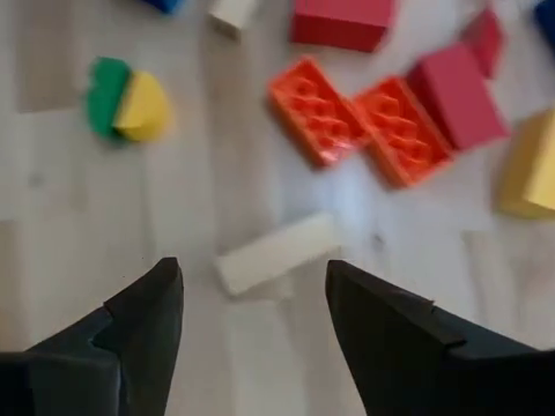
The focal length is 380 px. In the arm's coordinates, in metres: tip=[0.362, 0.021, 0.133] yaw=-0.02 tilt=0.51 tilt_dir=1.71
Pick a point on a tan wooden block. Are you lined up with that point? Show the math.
Tan wooden block: at (278, 254)
Going straight down, the gripper lands at: (259, 271)
Offset right in the image: about 0.012 m
Offset up in the image: about 0.010 m
Image right, in the arm's axes = (cos(yaw), sin(yaw)) = (cos(-0.02), sin(-0.02)) = (1.000, -0.020)
Image up, in the arm's axes = (-sin(yaw), cos(yaw)) = (0.020, 1.000)
Move = offset right * image right + offset up * image up = 0.012 * (1.000, -0.020) + 0.010 * (0.020, 1.000) = (0.012, 0.010) m
Goal = tip + move = (0.362, 0.021) + (0.012, 0.010) = (0.374, 0.031) m
Length of the move = sqrt(0.012^2 + 0.010^2) = 0.016 m
Lined up (within 0.02 m)? 0.016 < 0.02, so yes
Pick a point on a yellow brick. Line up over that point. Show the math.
Yellow brick: at (545, 161)
Going straight down, the gripper lands at: (259, 271)
Offset right in the image: about 0.161 m
Offset up in the image: about 0.062 m
Image right, in the arm's axes = (cos(yaw), sin(yaw)) = (cos(-0.02), sin(-0.02)) = (1.000, -0.020)
Image up, in the arm's axes = (-sin(yaw), cos(yaw)) = (0.020, 1.000)
Move = offset right * image right + offset up * image up = 0.161 * (1.000, -0.020) + 0.062 * (0.020, 1.000) = (0.162, 0.059) m
Goal = tip + move = (0.362, 0.021) + (0.162, 0.059) = (0.524, 0.080) m
Length of the move = sqrt(0.162^2 + 0.059^2) = 0.172 m
Lined up before moving (within 0.02 m)? 0.172 >= 0.02, so no
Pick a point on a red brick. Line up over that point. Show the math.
Red brick: at (454, 80)
Going straight down, the gripper lands at: (259, 271)
Offset right in the image: about 0.115 m
Offset up in the image: about 0.111 m
Image right, in the arm's axes = (cos(yaw), sin(yaw)) = (cos(-0.02), sin(-0.02)) = (1.000, -0.020)
Image up, in the arm's axes = (-sin(yaw), cos(yaw)) = (0.020, 1.000)
Move = offset right * image right + offset up * image up = 0.115 * (1.000, -0.020) + 0.111 * (0.020, 1.000) = (0.117, 0.109) m
Goal = tip + move = (0.362, 0.021) + (0.117, 0.109) = (0.479, 0.130) m
Length of the move = sqrt(0.117^2 + 0.109^2) = 0.160 m
Lined up before moving (within 0.02 m)? 0.160 >= 0.02, so no
